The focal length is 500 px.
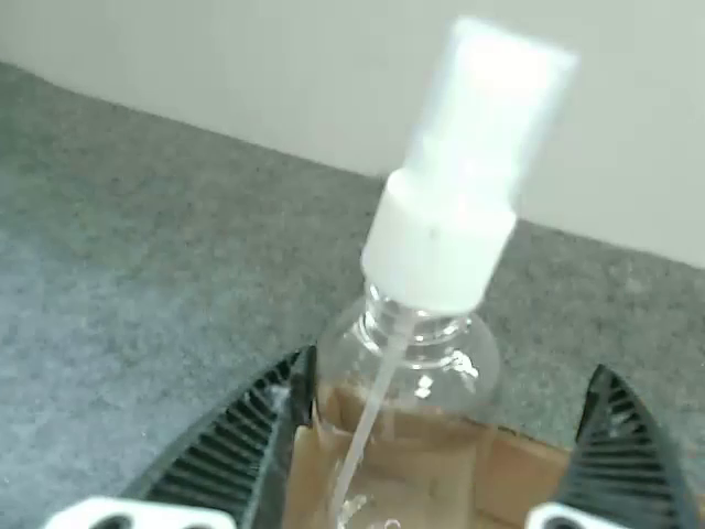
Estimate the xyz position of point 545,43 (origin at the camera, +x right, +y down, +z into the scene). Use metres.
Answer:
(0.088, -0.108, 0.243)

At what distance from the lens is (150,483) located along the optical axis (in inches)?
3.07

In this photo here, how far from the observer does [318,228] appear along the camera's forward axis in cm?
29.1

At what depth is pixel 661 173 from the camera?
0.821 ft

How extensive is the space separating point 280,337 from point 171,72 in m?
0.262

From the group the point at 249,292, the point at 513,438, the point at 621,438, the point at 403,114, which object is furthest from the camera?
the point at 403,114

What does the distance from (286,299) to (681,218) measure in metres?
0.206

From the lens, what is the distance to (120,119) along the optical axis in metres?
0.404

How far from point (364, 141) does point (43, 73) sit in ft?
1.128

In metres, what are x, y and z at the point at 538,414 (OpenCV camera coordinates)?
(0.068, 0.059, 0.196)

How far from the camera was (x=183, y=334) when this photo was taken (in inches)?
8.87

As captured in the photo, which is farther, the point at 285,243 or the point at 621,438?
the point at 285,243

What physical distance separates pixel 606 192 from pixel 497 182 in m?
0.227

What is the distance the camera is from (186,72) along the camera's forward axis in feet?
1.222

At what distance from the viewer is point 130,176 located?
1.093ft

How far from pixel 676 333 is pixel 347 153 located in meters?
0.219

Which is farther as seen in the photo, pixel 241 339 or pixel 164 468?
pixel 241 339

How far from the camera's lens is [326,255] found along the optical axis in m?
0.271

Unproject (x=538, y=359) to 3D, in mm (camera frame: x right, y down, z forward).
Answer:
(75, 41, 217)

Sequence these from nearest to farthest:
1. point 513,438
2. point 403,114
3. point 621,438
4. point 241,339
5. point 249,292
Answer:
1. point 621,438
2. point 513,438
3. point 241,339
4. point 249,292
5. point 403,114

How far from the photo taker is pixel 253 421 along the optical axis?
98mm

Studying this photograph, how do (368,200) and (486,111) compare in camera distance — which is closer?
(486,111)

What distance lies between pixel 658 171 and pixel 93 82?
1.439ft
